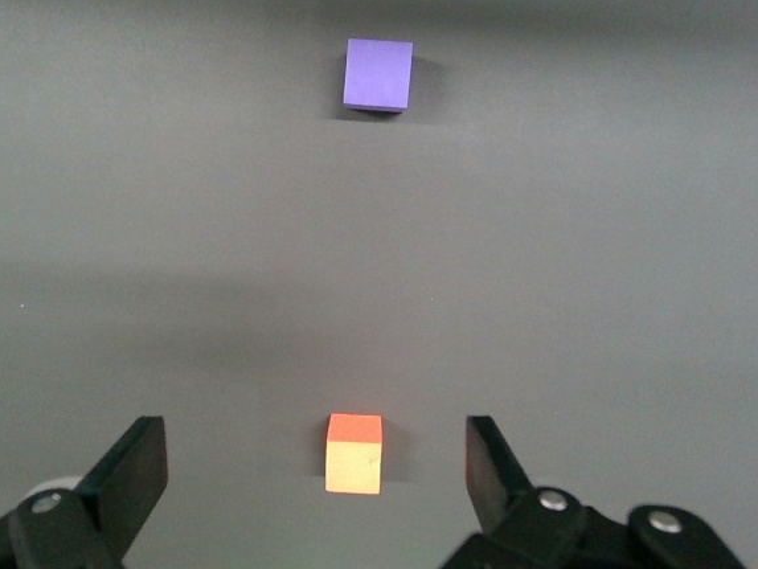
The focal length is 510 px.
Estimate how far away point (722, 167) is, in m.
0.539
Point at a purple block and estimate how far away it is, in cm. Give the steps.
Location: (379, 66)
Edge pixels: (374, 110), (380, 40)
Apparent size = √((380 - 374)² + (110 - 40)²) = 70 px
Physical size ≈ 6.4 cm
Depth = focal length × physical size / apparent size = 510 × 6.4 / 70 = 46.6 cm
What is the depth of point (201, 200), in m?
0.578
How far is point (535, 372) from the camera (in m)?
0.591
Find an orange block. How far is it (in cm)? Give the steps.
Location: (355, 436)
Edge pixels: (352, 492), (355, 414)
Apparent size = √((355 - 352)² + (492 - 414)²) = 78 px
Physical size ≈ 8.4 cm
Depth = focal length × physical size / apparent size = 510 × 8.4 / 78 = 54.9 cm
